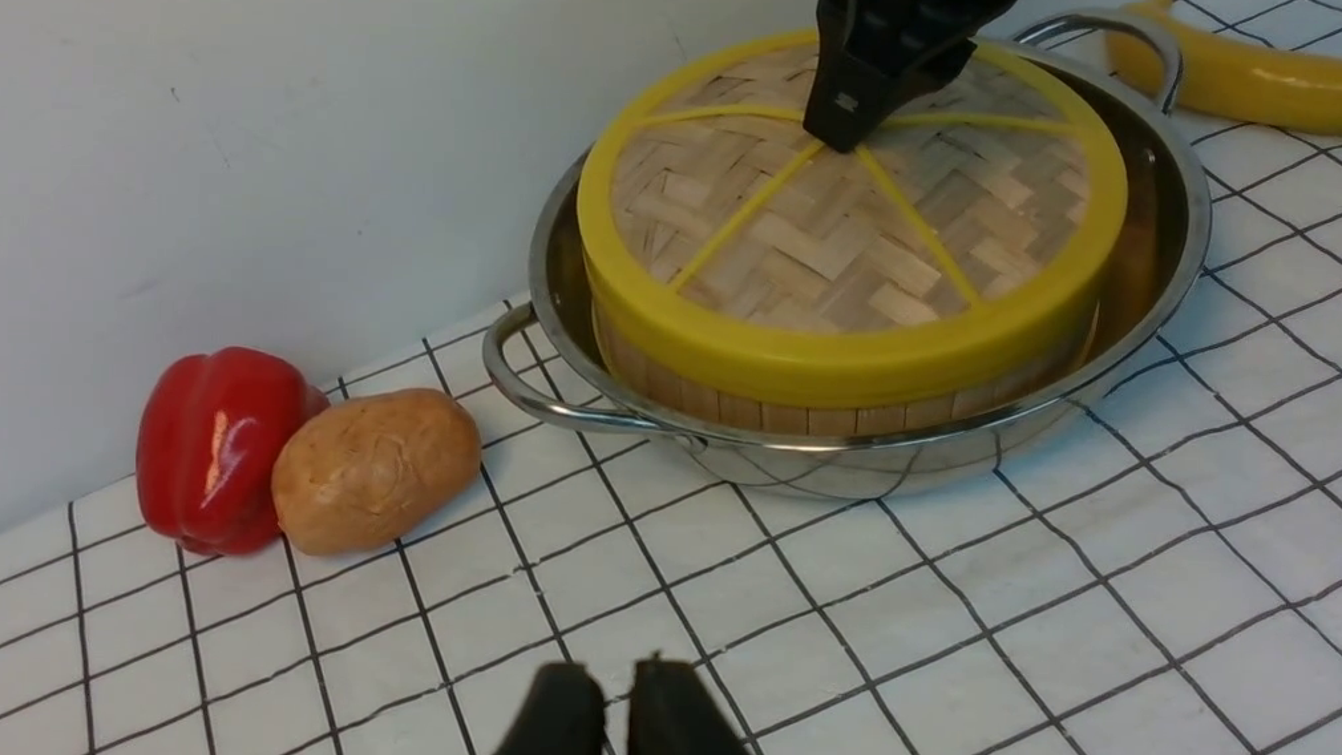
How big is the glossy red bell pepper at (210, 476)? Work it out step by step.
True span ≈ 9.0 cm
Endpoints: (183, 547), (258, 351)
Apparent span = √((258 − 183)² + (547 − 351)²) = 210 px
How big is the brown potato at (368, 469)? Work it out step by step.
True span ≈ 9.0 cm
Endpoints: (278, 519), (470, 415)
Apparent span = √((470 − 278)² + (519 − 415)²) = 218 px
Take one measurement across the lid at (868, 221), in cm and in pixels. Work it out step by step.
True span ≈ 20.7 cm
Endpoints: (579, 206), (1116, 235)
Apparent span = √((1116 − 579)² + (235 − 206)²) = 538 px
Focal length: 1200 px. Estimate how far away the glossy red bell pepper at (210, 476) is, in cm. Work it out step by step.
Depth = focal length × true span ÷ apparent span = 1200 × 9.0 ÷ 210 = 51.4 cm
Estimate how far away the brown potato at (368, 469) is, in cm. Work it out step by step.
Depth = focal length × true span ÷ apparent span = 1200 × 9.0 ÷ 218 = 49.5 cm
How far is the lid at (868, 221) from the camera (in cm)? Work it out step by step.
Depth = focal length × true span ÷ apparent span = 1200 × 20.7 ÷ 538 = 46.2 cm
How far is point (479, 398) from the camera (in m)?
0.576
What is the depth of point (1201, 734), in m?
0.398
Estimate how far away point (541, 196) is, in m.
0.603
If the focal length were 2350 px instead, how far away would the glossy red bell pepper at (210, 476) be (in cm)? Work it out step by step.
Depth = focal length × true span ÷ apparent span = 2350 × 9.0 ÷ 210 = 100.7 cm
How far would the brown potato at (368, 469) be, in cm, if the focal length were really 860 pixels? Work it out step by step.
Depth = focal length × true span ÷ apparent span = 860 × 9.0 ÷ 218 = 35.5 cm
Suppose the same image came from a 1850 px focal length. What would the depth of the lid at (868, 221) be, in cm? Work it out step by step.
Depth = focal length × true span ÷ apparent span = 1850 × 20.7 ÷ 538 = 71.2 cm
